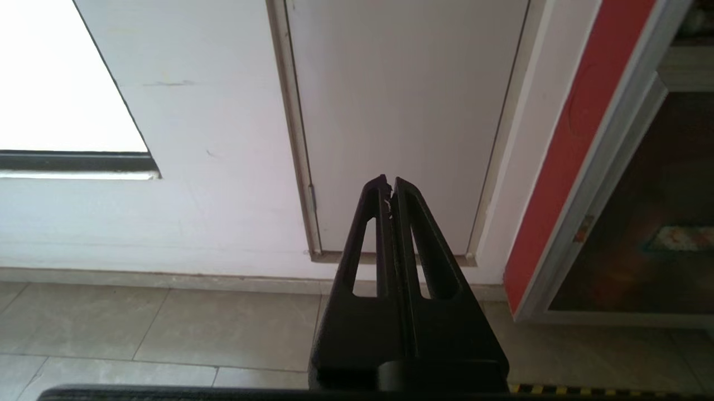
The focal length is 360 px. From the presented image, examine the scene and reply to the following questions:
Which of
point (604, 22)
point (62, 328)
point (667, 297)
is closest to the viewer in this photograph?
point (604, 22)

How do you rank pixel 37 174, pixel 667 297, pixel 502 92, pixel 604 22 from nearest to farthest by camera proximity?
pixel 604 22
pixel 502 92
pixel 667 297
pixel 37 174

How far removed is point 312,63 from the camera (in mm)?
848

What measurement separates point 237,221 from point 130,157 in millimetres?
375

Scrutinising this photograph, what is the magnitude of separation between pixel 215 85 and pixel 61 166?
2.174 ft

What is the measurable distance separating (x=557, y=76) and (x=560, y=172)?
217 millimetres

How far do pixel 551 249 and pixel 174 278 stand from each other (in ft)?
4.26

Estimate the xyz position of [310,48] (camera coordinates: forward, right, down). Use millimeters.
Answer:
(825, -112, -355)

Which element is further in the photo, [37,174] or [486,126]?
[37,174]

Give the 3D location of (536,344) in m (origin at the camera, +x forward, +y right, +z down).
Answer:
(1.218, 0.588, 0.466)

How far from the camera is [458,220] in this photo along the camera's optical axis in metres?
1.15

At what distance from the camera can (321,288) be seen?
1.37 meters

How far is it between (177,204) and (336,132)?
576 millimetres

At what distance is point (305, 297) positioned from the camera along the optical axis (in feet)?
4.54

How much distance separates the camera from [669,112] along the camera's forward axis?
25.45 inches

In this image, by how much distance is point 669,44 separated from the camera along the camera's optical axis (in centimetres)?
57.2

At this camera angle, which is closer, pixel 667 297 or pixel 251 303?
pixel 667 297

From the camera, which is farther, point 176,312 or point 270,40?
point 176,312

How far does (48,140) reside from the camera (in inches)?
44.10

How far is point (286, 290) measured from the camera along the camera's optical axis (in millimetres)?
1383

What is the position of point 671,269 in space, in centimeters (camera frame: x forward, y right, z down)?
(92.0, 78.4, 16.1)

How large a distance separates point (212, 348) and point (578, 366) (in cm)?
120.6

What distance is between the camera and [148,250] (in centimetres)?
131.8
